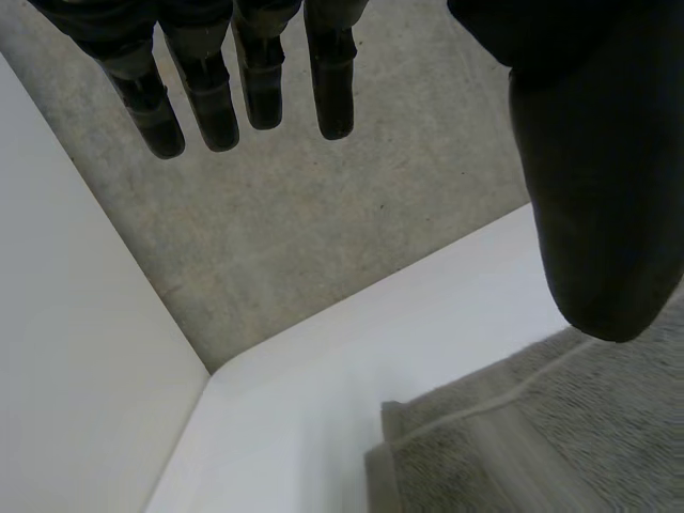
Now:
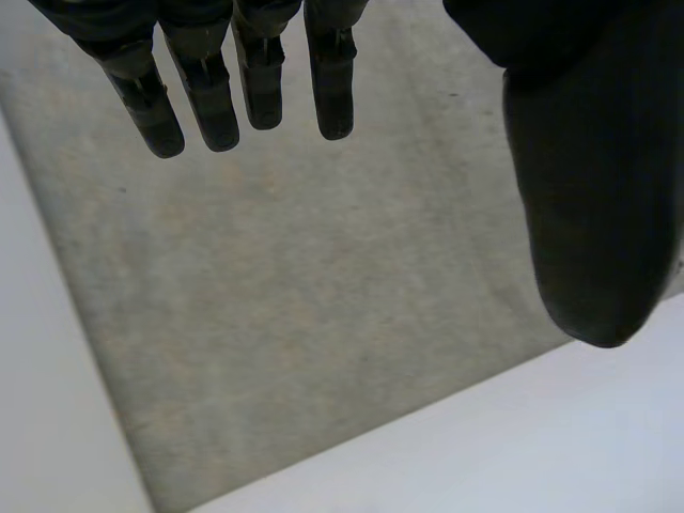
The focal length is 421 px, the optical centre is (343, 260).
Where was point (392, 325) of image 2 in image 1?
[408, 169]
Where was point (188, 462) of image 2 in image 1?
[224, 317]
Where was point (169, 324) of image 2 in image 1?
[183, 189]
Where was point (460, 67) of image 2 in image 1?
out of view
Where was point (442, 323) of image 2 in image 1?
[459, 163]
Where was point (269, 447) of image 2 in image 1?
[298, 297]
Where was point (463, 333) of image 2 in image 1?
[480, 172]
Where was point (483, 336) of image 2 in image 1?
[500, 173]
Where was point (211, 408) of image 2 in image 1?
[237, 267]
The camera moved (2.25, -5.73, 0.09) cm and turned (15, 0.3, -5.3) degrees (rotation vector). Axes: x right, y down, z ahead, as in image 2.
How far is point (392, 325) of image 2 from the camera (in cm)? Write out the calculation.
Same point in image 1: (408, 169)
Lens distortion: small
Without the rotation = (408, 169) rotated by (-15, -0.3, 5.3) degrees = (407, 287)
Shift in y = 287 − 325 = -38 px
Pixels from centre = 287 − 260 = 27 px
Depth = (focal length × move down − pixels from centre × move ahead) ÷ shift = (421 × (-5.73) − 27 × 0.09) ÷ (-38) = (-2412.33 − 2.43) ÷ (-38) = -2414.76 ÷ (-38) = 63.5 cm
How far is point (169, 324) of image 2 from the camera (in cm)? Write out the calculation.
Same point in image 1: (183, 189)
Lens distortion: small
Without the rotation = (183, 189) rotated by (-15, -0.3, 5.3) degrees = (185, 285)
Shift in y = 285 − 324 = -39 px
Pixels from centre = 285 − 260 = 25 px
Depth = (focal length × move down − pixels from centre × move ahead) ÷ shift = (421 × (-5.73) − 25 × 0.09) ÷ (-39) = (-2412.33 − 2.25) ÷ (-39) = -2414.58 ÷ (-39) = 61.9 cm
